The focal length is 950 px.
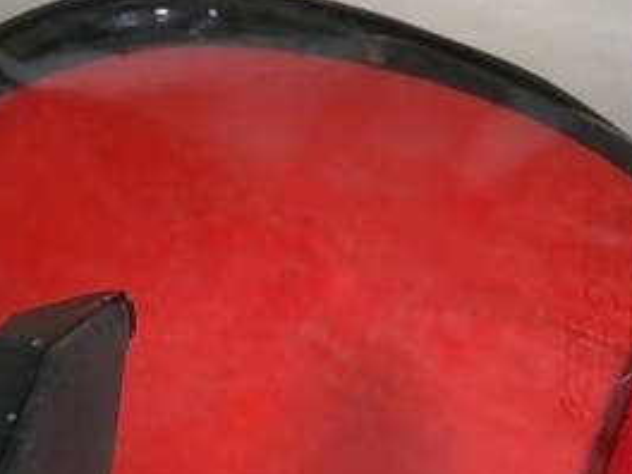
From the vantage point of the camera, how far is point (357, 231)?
0.198 m

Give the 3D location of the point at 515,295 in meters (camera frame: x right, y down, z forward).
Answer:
(0.041, 0.012, 0.195)

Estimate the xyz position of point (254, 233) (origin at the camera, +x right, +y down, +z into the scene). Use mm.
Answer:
(-12, -1, 190)

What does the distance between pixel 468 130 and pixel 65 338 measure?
0.157 meters

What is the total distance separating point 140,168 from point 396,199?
0.055 meters

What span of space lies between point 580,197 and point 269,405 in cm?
9.1

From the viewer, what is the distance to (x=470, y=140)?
222 mm

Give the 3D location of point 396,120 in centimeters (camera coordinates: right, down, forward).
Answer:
(1.9, -2.7, 22.1)

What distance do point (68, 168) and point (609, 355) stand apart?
0.114 meters

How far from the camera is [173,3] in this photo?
0.733 ft

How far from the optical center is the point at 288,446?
0.538 ft

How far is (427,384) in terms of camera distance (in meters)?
0.177

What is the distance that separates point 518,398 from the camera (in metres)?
0.178

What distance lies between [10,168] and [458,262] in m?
0.092

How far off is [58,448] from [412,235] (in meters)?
0.133

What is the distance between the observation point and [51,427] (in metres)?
0.073

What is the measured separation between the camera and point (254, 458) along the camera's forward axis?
161mm

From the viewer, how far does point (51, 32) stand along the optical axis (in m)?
0.206
